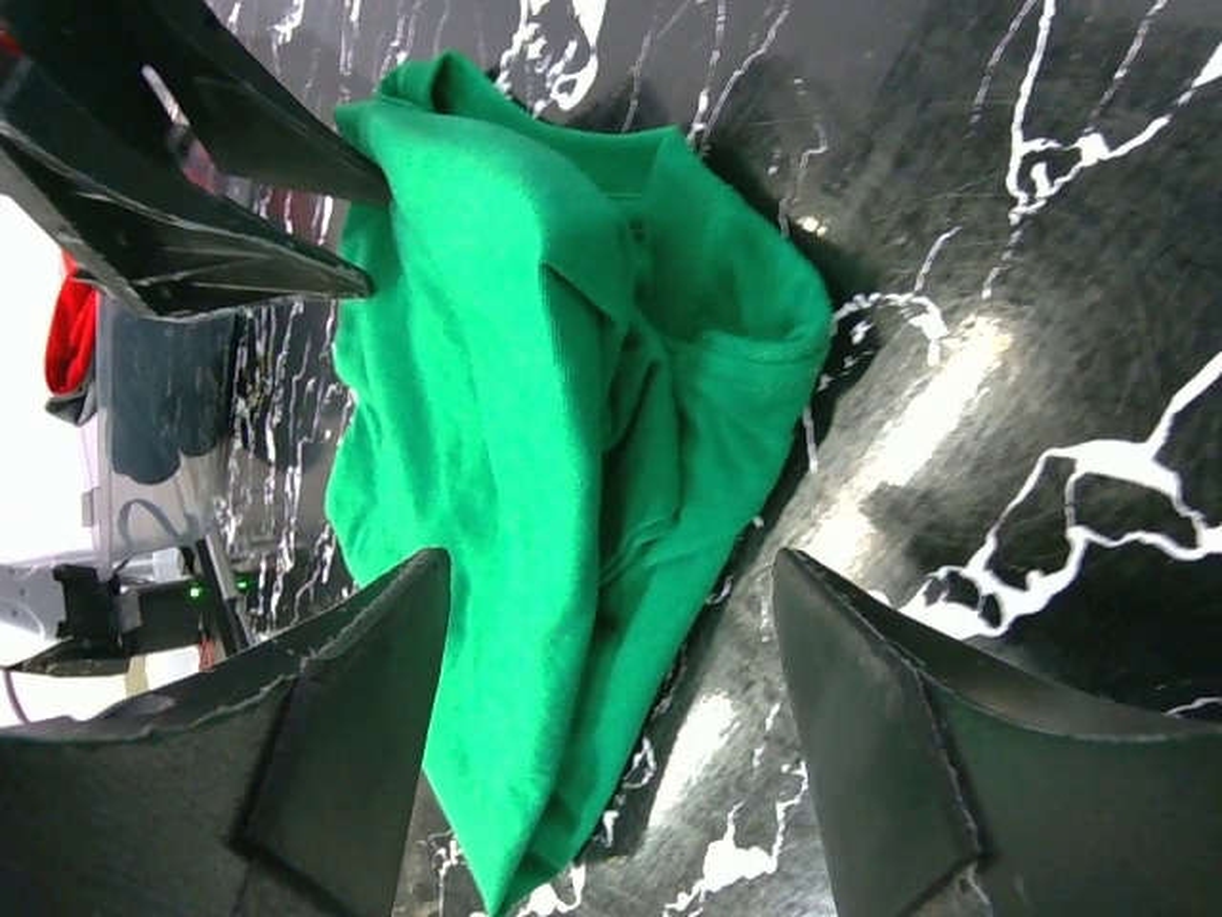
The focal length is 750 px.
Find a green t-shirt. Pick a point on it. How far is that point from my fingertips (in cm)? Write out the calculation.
Where the fingertips would meet: pixel (609, 564), depth ≈ 14.9 cm
Green t-shirt: pixel (579, 362), depth ≈ 17.4 cm
Forward = object depth − fingertip depth = 17.4 − 14.9 = 2.5 cm
Right of the fingertips ≈ -0.7 cm
Down from the fingertips ≈ -4.4 cm
Total distance = √(forward² + right² + down²) = √(2.5² + (-0.7)² + (-4.4)²) = 5.1 cm
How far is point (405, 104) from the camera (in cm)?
26.9
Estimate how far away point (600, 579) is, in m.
0.193
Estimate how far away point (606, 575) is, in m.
0.195
